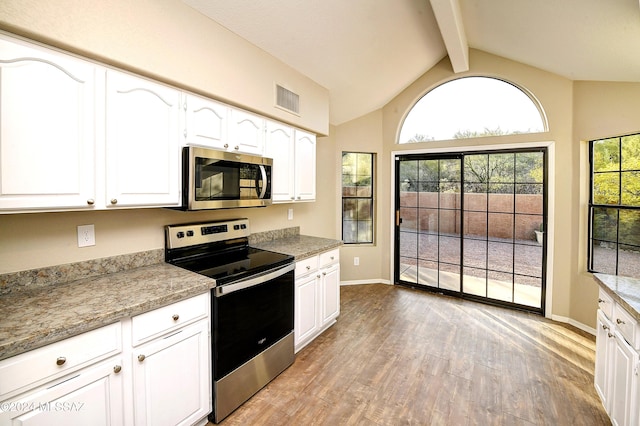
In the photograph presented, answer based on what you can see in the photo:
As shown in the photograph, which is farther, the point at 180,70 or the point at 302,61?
the point at 302,61

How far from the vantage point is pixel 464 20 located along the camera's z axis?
3041mm

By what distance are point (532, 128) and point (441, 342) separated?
279 centimetres

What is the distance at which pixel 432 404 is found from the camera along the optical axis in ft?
6.71

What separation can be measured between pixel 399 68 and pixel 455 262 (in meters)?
2.76

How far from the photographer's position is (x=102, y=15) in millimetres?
1505

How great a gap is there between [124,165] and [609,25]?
3455mm

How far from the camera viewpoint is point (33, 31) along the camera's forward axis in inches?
50.7

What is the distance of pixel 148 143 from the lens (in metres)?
1.76

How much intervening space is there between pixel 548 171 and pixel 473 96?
1.37 meters

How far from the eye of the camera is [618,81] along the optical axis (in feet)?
8.97

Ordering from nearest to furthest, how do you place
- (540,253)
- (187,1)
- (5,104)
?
(5,104), (187,1), (540,253)

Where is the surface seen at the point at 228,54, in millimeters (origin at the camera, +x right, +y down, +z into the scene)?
(-708, -1226, 2207)

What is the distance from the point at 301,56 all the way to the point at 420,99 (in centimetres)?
233

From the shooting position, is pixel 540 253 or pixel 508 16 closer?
pixel 508 16

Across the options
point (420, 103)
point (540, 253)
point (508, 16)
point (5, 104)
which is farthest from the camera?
point (420, 103)

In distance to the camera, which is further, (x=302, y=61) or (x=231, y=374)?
(x=302, y=61)

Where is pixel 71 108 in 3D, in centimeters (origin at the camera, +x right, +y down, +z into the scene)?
(-125, -52, 143)

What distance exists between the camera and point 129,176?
1.69 metres

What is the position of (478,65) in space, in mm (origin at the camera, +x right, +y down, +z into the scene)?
(2098, -1952, 3775)

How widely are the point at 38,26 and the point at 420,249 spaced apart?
443 centimetres

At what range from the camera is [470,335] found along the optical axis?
3033 millimetres

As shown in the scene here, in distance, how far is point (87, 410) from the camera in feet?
4.16
